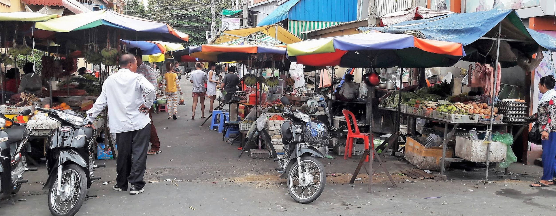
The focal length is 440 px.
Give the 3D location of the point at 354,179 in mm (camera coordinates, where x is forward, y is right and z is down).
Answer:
(6527, 1151, 1068)

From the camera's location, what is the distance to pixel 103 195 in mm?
5557

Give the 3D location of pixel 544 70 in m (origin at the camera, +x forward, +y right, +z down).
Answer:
(8.11, 5.01, -0.70)

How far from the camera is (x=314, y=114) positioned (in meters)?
8.64

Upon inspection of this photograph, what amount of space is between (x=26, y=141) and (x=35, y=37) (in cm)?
408

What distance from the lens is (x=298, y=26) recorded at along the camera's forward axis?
62.1 ft

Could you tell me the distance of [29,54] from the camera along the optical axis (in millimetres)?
7490

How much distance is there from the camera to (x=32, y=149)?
7.34 metres

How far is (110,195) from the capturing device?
556cm

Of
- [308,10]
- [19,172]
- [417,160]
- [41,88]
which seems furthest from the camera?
[308,10]

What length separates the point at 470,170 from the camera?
25.3ft

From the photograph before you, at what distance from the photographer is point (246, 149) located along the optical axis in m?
9.10

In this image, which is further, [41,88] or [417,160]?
[41,88]

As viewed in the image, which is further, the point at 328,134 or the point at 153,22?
the point at 153,22

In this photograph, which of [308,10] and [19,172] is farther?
[308,10]

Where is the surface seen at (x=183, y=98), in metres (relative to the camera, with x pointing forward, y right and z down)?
(22.64, -4.92, -0.50)

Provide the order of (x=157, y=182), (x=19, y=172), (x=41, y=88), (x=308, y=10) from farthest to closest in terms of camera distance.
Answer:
(x=308, y=10), (x=41, y=88), (x=157, y=182), (x=19, y=172)

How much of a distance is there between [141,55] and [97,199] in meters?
4.87

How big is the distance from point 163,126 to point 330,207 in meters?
8.12

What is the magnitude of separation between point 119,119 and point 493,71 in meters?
5.83

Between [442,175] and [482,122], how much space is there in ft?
3.40

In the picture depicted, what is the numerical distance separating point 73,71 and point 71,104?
9.72ft

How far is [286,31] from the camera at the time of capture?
1071 centimetres
